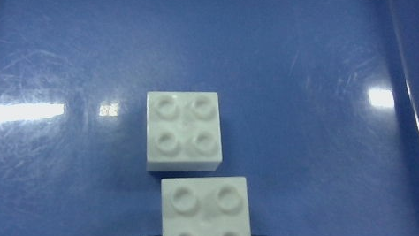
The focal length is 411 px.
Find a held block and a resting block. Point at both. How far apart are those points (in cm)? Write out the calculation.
Held block: at (207, 223), depth ≈ 14.6 cm
Resting block: at (184, 130), depth ≈ 17.6 cm
Offset across the image ≈ 3.3 cm
Depth offset = 17.6 - 14.6 = 3.0 cm
Total distance = √(offset across the image² + depth offset²) = √(3.3² + 3.0²) = 4.5 cm
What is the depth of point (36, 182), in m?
0.18
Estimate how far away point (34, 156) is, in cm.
18.7
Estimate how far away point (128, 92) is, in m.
0.20
